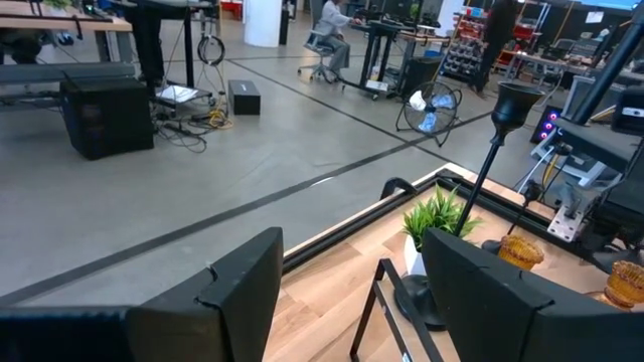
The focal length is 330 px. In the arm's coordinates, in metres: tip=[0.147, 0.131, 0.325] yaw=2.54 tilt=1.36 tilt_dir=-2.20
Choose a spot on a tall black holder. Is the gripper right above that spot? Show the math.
Tall black holder: pixel (519, 97)
Spot straight below the gripper: below the picture
Gap right in the picture ~ 0.236 m
Gap up in the picture ~ 0.319 m
Picture right, in the arm's axes = (cos(yaw), sin(yaw)) = (cos(2.54), sin(2.54)) = (-0.824, 0.566)
Picture up, in the arm's axes = (-sin(yaw), cos(yaw)) = (-0.566, -0.824)
Move = gap right * picture right + gap up * picture up = 0.236 * (-0.824, 0.566) + 0.319 * (-0.566, -0.824) = (-0.375, -0.129) m
New position = tip + move = (0.147, 0.131) + (-0.375, -0.129) = (-0.228, 0.002) m
Distance to move = sqrt((-0.375)**2 + (-0.129)**2) = 0.397 m
Lined up (within 0.02 m)? 0.397 >= 0.02, so no
